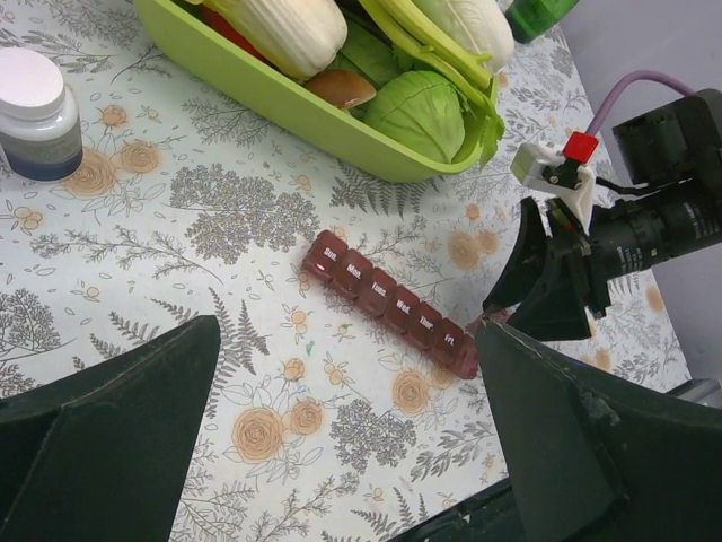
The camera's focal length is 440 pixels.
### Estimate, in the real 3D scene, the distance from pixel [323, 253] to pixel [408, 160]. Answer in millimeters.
About 111 mm.

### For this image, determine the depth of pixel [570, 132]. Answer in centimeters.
66 cm, roughly.

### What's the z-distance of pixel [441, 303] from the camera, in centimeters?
46 cm or so.

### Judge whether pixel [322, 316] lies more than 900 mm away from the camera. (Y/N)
N

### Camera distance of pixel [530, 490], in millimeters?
The depth is 107 mm.

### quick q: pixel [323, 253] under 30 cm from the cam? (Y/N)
N

